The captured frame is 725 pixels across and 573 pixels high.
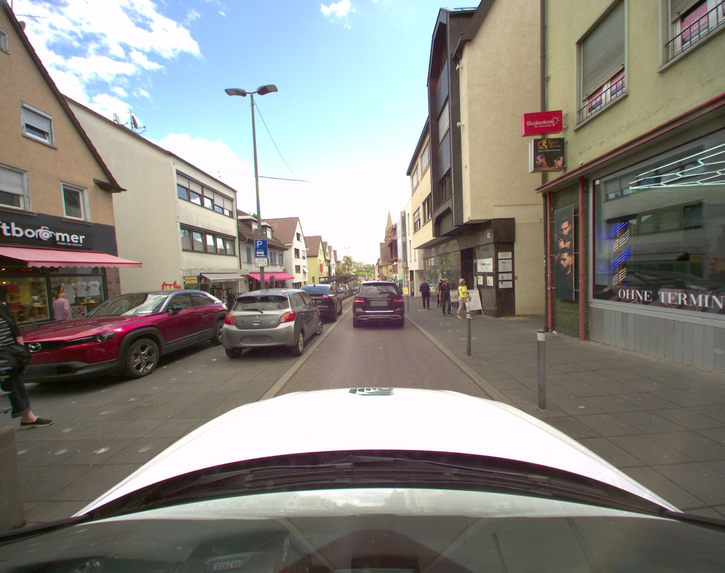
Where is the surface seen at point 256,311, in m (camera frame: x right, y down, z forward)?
(-2.31, 0.55, 5.66)

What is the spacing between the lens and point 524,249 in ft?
33.3

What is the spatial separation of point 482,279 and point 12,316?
12.1 m

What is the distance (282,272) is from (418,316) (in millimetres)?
27977

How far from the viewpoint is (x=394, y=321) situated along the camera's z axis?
33.5ft

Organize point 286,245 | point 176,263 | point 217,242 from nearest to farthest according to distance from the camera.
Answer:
point 176,263 < point 217,242 < point 286,245

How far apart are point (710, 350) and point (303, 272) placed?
1829 inches

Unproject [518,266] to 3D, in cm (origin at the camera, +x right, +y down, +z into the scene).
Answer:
(566, -67, 1019)

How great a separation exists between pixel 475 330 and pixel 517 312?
3.22 metres

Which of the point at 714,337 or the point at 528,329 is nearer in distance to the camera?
the point at 714,337

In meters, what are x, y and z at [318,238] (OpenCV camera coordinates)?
(-11.89, -11.13, 65.52)

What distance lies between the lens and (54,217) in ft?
35.1

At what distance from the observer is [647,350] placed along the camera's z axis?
4.61m

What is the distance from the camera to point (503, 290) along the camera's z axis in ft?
33.5

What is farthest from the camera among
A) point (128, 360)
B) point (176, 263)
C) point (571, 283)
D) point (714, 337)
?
point (176, 263)

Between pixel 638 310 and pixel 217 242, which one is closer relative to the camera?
pixel 638 310

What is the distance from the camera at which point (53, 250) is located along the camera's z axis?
33.9 feet

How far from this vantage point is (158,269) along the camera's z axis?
17652 mm

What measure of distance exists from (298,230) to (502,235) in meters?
39.7

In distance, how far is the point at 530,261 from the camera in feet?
33.3

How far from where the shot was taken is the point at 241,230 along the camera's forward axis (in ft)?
86.4

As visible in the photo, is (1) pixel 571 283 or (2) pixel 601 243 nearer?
(2) pixel 601 243

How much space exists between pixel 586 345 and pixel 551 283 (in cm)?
197
